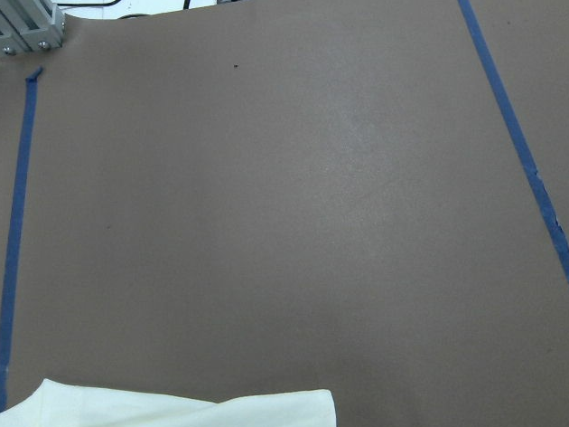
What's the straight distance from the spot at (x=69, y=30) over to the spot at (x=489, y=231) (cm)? I'd say 40.7 cm.
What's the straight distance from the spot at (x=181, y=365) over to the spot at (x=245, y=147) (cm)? I'd say 17.0 cm.
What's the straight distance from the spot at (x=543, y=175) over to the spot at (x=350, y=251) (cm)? I'd say 15.7 cm.
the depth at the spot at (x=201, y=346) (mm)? Roughly 282 mm.
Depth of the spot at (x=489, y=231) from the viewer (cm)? It's about 29.9 cm away.
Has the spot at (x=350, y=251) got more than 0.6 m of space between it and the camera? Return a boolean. false
